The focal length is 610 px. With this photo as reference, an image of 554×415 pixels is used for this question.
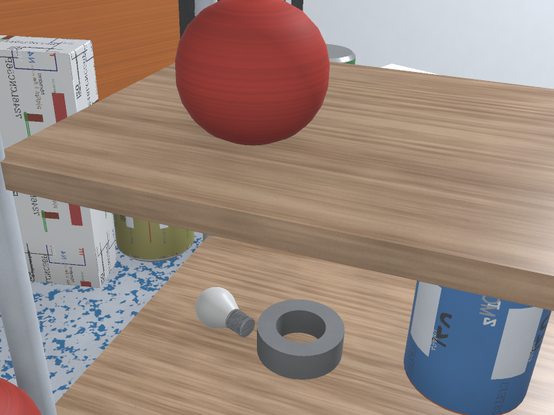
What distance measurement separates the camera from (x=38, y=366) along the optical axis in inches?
12.54

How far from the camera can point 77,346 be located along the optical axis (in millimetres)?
415

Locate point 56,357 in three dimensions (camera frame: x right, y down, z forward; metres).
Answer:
(-0.146, 0.099, 0.405)

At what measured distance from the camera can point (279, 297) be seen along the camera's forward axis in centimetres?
44.8

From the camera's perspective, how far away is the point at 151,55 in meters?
0.982

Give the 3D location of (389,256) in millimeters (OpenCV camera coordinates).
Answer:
(40, 18, 219)

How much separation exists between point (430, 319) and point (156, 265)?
0.246 metres

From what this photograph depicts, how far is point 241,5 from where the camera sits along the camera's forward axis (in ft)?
0.845

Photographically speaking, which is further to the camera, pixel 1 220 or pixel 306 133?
pixel 306 133

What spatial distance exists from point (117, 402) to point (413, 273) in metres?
0.216

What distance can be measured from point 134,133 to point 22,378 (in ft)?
0.463

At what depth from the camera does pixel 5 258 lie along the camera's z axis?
0.929 ft

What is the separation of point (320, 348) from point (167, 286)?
138 mm

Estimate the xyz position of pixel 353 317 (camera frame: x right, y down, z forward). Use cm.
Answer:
(5.4, 7.7, 43.0)

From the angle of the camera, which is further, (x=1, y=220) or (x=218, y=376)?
(x=218, y=376)

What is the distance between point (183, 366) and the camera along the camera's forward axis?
38.2 cm

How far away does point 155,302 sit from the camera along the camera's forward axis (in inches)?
17.24

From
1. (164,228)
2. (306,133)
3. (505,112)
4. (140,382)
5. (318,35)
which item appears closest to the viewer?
(318,35)

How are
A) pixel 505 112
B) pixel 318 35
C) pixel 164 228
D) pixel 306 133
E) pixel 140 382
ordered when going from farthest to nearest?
pixel 164 228, pixel 140 382, pixel 505 112, pixel 306 133, pixel 318 35

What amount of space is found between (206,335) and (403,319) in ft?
0.450

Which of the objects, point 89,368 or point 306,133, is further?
point 89,368

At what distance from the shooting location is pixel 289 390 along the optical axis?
36.7 cm

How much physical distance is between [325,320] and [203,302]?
0.265ft
